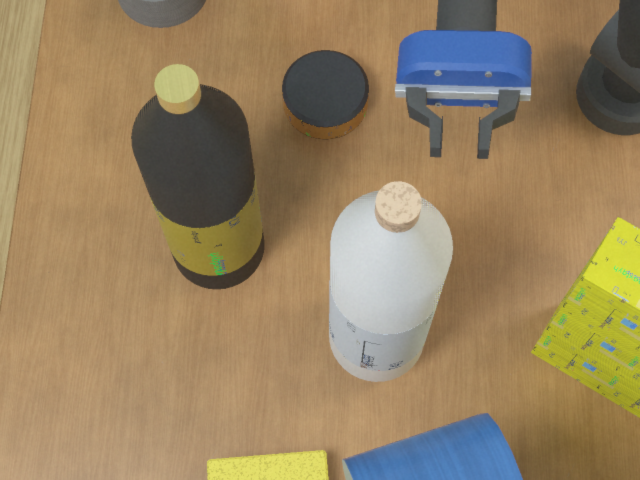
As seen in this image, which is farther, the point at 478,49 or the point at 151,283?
the point at 151,283

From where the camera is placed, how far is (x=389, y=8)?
111.6cm

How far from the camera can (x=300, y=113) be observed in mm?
1033

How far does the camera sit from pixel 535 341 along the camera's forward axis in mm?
987

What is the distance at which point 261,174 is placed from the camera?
1049mm

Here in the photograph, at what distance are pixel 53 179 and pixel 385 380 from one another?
377 mm

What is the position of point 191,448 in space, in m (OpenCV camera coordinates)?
(-0.114, 0.185, 0.953)

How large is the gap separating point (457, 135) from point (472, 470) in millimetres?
465

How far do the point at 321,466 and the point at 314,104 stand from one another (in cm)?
34.5

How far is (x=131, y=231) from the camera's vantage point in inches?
40.46

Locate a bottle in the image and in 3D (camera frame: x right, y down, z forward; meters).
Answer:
[385,280], at (0.045, 0.028, 0.743)

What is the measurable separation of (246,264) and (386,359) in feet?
0.537

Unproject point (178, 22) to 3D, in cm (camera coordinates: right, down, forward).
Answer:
(-14.6, -22.4, 110.6)

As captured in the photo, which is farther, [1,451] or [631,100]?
[631,100]

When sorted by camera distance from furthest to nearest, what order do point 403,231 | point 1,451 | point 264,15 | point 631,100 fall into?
point 264,15, point 631,100, point 1,451, point 403,231

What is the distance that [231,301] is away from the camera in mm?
1002

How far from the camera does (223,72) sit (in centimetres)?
109.0

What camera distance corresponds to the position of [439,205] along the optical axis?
3.400 feet
